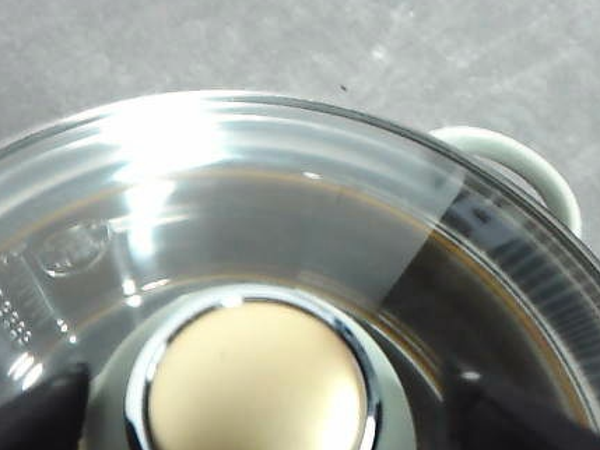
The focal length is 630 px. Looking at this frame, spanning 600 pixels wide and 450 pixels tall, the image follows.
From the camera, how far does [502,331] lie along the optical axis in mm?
219

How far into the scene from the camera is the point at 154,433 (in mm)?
109

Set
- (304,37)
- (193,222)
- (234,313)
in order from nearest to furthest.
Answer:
(234,313) → (193,222) → (304,37)

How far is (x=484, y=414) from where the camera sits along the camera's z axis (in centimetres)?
10.7

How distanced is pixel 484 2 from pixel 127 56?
0.255 metres

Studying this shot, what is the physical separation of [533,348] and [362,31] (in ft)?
0.961

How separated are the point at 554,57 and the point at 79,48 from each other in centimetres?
31.8

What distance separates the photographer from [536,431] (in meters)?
0.097

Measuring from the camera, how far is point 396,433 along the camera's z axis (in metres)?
0.127

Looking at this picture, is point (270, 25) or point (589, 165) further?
point (270, 25)

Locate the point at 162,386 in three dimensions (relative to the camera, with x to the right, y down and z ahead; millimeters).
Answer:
(-25, 29, 113)

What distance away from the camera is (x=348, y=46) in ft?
1.434

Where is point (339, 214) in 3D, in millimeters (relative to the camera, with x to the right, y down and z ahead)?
(14, -4, 230)

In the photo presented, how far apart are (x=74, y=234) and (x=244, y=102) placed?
0.238 ft

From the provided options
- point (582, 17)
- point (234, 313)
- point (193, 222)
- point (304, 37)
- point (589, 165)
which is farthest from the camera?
point (582, 17)

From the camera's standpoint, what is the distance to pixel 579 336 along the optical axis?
20.4 cm

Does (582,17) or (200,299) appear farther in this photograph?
(582,17)

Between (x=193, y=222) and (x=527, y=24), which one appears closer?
(x=193, y=222)

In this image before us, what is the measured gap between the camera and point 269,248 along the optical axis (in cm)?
23.5

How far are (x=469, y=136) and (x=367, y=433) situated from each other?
0.522 ft

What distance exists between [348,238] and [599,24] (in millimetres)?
339

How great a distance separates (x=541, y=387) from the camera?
209 mm

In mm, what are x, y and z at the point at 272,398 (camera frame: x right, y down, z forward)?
(-5, 32, 114)
